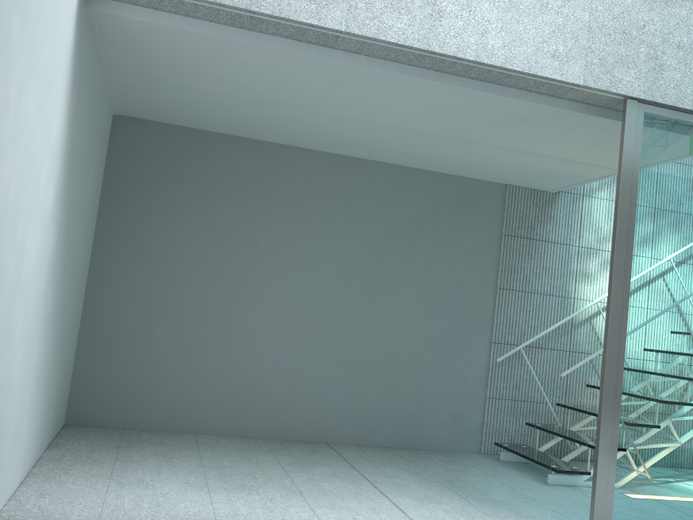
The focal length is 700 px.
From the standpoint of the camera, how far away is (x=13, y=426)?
2681 millimetres

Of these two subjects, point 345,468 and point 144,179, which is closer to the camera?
point 345,468

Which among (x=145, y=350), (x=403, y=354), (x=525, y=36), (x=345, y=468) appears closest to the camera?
(x=525, y=36)

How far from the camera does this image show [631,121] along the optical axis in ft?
10.7

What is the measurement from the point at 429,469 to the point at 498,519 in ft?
3.29

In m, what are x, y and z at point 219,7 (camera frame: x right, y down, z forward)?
(-0.51, -1.02, 2.82)

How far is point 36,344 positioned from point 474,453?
3.27 meters

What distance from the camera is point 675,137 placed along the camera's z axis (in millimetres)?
3343

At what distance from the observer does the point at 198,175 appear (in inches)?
186

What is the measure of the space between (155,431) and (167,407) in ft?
0.53

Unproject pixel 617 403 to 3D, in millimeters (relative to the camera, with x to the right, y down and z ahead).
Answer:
(1231, 651, 3189)

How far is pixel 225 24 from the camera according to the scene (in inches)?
118

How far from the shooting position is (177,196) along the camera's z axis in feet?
15.3

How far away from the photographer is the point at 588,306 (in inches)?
208

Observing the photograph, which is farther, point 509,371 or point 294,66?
point 509,371

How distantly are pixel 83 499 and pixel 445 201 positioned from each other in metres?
3.20

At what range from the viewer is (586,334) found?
5.40 m

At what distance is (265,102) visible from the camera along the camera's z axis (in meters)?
3.93

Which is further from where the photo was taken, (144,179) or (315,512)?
(144,179)

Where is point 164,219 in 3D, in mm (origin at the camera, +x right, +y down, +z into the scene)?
(-1198, -268, 4650)

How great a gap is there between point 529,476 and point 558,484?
8.4 inches

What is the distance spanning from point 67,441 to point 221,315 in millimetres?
1224

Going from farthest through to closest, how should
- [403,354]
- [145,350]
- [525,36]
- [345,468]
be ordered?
1. [403,354]
2. [145,350]
3. [345,468]
4. [525,36]
